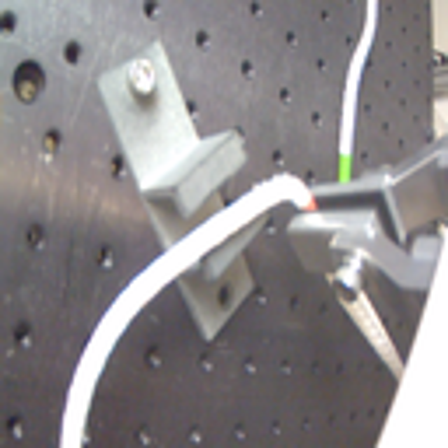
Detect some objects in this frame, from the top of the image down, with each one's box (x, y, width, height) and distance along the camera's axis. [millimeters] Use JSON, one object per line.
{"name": "grey metal bracket", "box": [98, 42, 164, 298], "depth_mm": 117}
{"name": "silver screw", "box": [130, 60, 24, 38], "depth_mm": 122}

